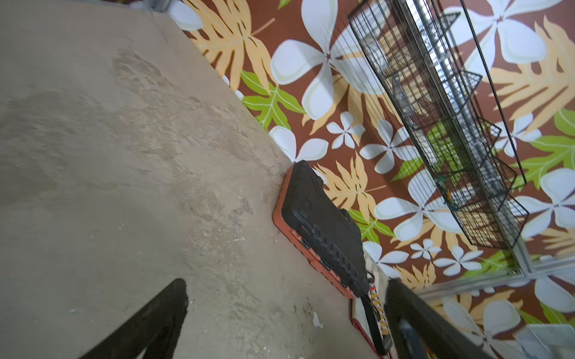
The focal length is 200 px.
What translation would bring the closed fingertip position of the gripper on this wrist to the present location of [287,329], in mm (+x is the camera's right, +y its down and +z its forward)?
(3, 157, 201)

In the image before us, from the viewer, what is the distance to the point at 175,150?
11.32 inches

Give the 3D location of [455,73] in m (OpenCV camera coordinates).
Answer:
(0.344, -0.197, 0.411)

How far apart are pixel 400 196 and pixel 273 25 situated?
1.819 ft

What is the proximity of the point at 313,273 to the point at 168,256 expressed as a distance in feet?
0.919

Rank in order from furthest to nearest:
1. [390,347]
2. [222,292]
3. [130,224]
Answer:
1. [390,347]
2. [222,292]
3. [130,224]

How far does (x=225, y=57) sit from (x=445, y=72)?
0.490 metres

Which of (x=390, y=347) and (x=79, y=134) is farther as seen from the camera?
(x=390, y=347)

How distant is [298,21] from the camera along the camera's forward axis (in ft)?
1.448

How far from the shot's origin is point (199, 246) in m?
0.250

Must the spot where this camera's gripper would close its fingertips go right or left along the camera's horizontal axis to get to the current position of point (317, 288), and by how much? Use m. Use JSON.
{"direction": "right", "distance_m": 0.062}

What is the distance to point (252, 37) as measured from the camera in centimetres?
47.2

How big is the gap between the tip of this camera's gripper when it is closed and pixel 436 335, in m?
0.057

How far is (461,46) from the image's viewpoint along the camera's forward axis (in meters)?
0.405

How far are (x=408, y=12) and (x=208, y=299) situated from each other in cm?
52.1

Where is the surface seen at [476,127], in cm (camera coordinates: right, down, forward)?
(42.4, -10.4, 45.3)

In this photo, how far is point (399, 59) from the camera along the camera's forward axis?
411 millimetres

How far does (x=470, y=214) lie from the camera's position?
57.4 cm

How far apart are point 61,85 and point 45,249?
6.48 inches

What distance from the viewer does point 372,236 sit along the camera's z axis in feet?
2.347

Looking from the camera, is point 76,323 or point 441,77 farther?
point 441,77

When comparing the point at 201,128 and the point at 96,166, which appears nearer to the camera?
the point at 96,166

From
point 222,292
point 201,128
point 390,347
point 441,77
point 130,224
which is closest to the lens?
point 130,224

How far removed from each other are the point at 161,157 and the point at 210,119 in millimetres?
139

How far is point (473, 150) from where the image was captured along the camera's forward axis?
18.86 inches

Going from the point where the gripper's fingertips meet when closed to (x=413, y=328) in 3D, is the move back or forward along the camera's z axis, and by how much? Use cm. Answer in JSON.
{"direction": "back", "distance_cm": 1.8}

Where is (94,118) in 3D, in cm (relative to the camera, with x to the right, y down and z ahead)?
(-21.4, -6.1, 22.5)
